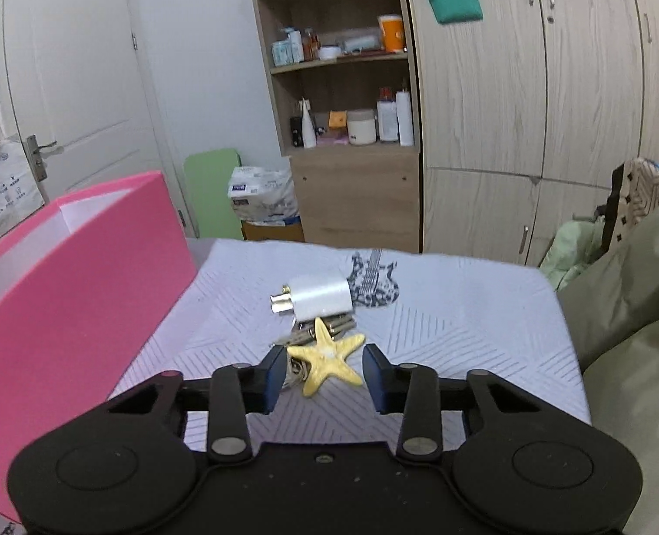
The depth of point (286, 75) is 104.2 cm.
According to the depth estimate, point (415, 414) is 6.8 cm from the camera.
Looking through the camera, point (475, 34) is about 66.2 cm away.
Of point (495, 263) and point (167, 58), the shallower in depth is point (495, 263).
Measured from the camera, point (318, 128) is 116.3 cm away.
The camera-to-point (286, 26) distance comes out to 99.0 cm.
